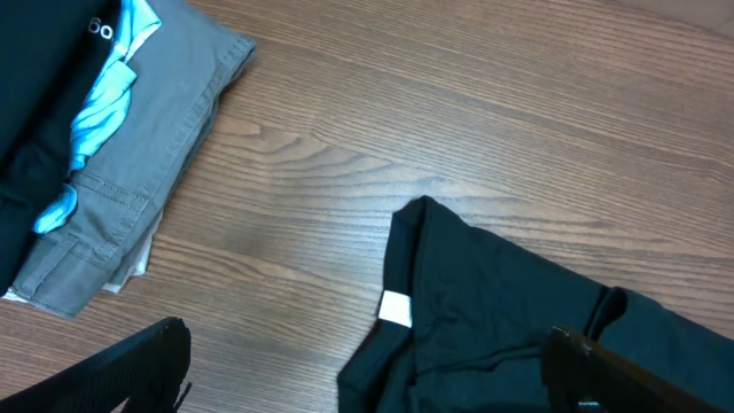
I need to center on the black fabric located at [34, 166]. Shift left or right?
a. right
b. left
b.
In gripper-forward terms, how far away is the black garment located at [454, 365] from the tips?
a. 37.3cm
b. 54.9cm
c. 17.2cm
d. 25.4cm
c.
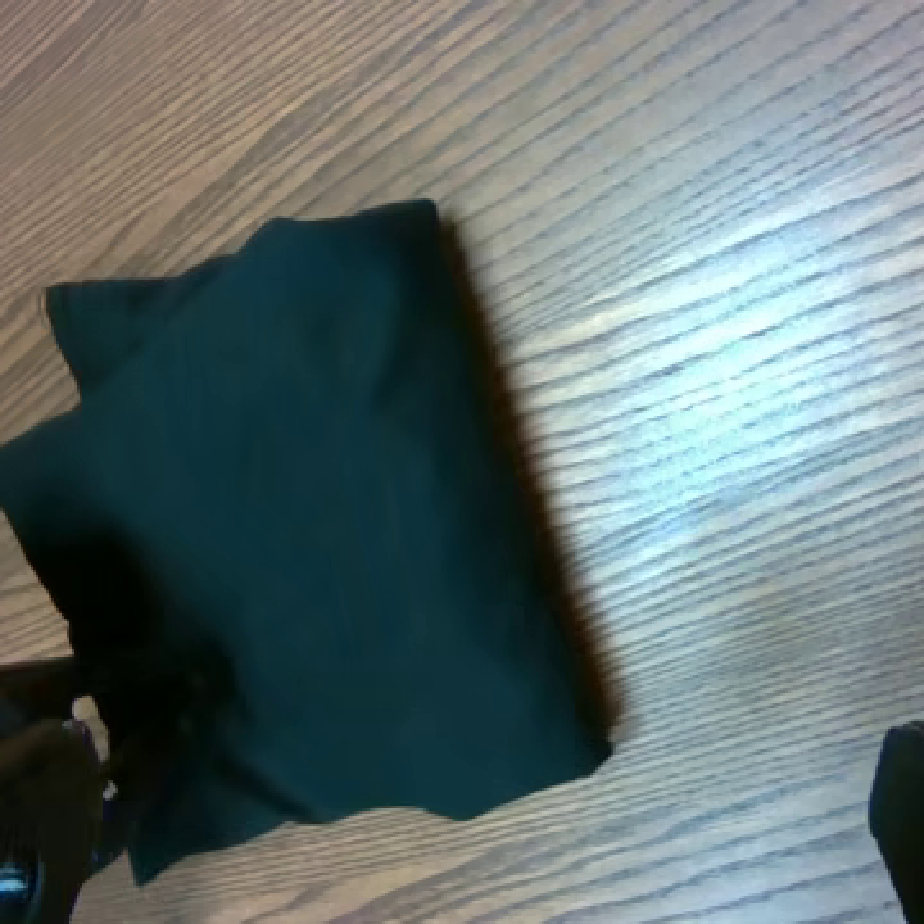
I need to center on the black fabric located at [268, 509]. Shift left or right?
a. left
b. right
a.
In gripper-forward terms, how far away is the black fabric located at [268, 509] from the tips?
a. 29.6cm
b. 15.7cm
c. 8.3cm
b.
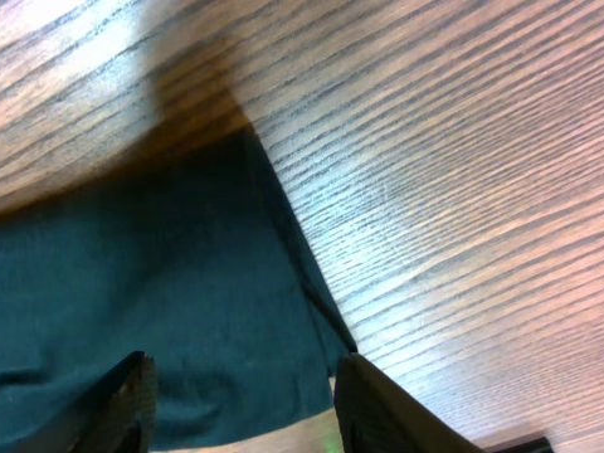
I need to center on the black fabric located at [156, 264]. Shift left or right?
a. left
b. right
a.
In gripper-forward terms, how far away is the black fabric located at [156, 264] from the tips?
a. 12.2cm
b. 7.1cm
b.
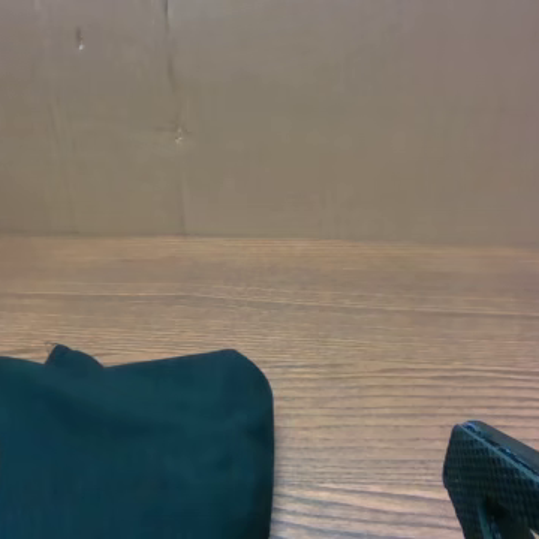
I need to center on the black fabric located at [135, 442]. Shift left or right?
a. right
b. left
b.
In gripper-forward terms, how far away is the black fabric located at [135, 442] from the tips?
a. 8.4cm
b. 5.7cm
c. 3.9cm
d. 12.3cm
d.
